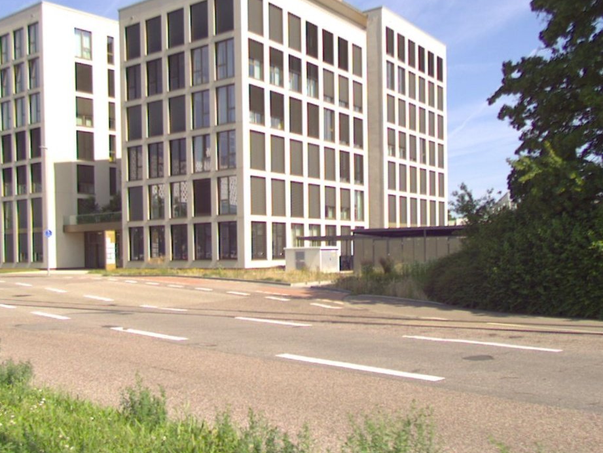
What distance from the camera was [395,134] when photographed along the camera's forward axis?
7277cm

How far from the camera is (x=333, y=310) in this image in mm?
19304

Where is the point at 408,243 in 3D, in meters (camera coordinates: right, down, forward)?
(6.34, 1.01, 39.57)

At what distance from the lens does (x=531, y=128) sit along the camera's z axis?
23657 mm

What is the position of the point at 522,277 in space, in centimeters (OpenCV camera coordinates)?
(608, 138, 1839)

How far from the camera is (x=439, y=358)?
953 centimetres

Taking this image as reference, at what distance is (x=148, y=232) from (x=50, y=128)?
60.7ft

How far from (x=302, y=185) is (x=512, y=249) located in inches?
1553

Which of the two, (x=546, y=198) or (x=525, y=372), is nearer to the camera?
(x=525, y=372)

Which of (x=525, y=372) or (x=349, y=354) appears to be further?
(x=349, y=354)

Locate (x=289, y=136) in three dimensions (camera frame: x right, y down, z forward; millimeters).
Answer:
(-1067, -7385, 56108)

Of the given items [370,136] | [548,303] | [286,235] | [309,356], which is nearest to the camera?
[309,356]

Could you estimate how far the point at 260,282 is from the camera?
31.4 m

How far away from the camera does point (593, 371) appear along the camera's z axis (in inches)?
341

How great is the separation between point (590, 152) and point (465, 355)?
12555mm

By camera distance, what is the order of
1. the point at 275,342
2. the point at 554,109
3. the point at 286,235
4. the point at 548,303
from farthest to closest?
the point at 286,235 > the point at 554,109 > the point at 548,303 > the point at 275,342

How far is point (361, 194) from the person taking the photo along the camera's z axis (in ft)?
218

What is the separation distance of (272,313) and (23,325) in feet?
22.4

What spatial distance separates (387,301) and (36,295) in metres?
16.3

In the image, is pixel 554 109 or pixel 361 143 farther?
pixel 361 143

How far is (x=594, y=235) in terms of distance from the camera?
16676 millimetres

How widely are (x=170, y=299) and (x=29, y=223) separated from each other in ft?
161

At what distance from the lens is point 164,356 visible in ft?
32.0
